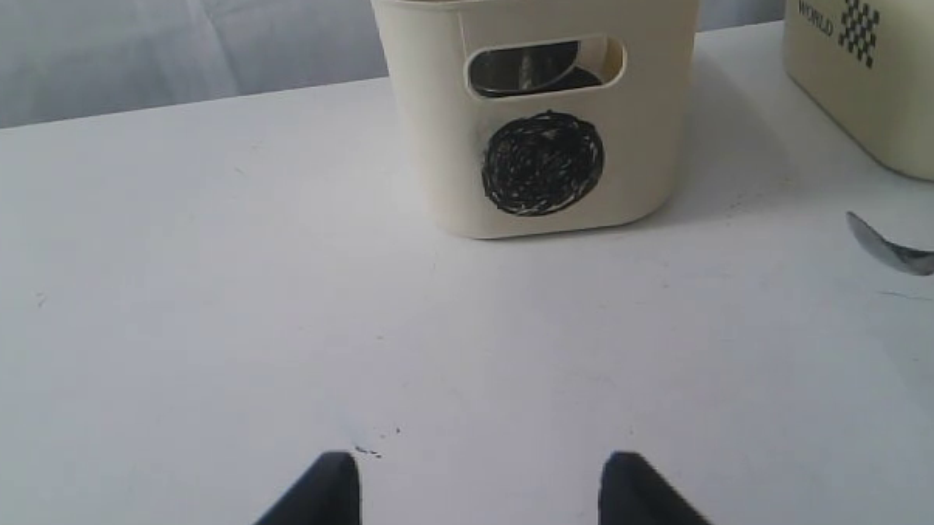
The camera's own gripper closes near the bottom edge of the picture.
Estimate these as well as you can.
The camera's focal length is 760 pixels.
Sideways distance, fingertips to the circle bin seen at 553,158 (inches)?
1.7 right
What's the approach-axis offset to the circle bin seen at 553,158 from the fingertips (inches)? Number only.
12.1
